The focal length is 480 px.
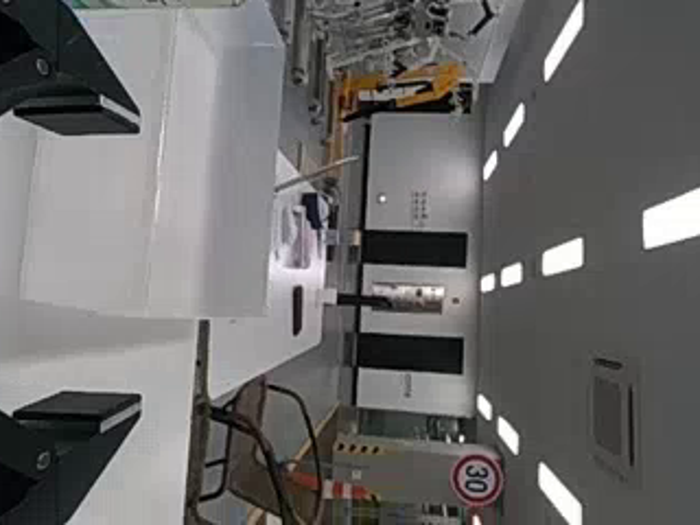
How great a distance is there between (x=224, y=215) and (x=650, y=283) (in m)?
3.461

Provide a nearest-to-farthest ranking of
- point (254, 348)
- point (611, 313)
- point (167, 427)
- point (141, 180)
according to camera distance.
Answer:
point (141, 180) < point (167, 427) < point (254, 348) < point (611, 313)

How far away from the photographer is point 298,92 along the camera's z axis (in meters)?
4.282

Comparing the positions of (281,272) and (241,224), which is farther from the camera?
(281,272)

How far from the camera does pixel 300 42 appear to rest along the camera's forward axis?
3.955 metres

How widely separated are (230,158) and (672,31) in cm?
376.9

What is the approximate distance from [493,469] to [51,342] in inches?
188.83

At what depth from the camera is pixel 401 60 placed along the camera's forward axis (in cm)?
506.5

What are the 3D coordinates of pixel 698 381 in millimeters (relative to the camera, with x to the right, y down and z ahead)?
(1988, 680, 2684)

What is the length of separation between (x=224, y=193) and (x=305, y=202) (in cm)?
100.4

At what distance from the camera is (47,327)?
1.071 feet

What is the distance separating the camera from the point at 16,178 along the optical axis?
29.4 cm

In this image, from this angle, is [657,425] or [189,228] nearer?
[189,228]

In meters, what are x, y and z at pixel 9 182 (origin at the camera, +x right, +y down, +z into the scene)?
(-0.209, -0.049, 0.289)

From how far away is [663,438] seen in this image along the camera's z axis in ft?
9.754

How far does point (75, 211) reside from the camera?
11.73 inches

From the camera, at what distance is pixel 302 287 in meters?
1.613

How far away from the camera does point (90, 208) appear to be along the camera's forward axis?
11.66 inches

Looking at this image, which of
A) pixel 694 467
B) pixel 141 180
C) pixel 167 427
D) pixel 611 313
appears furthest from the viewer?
pixel 611 313

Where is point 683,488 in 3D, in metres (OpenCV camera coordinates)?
(1.969, 1.339, 2.784)

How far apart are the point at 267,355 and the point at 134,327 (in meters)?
0.836

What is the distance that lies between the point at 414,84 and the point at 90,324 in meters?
6.216

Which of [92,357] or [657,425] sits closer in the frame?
[92,357]
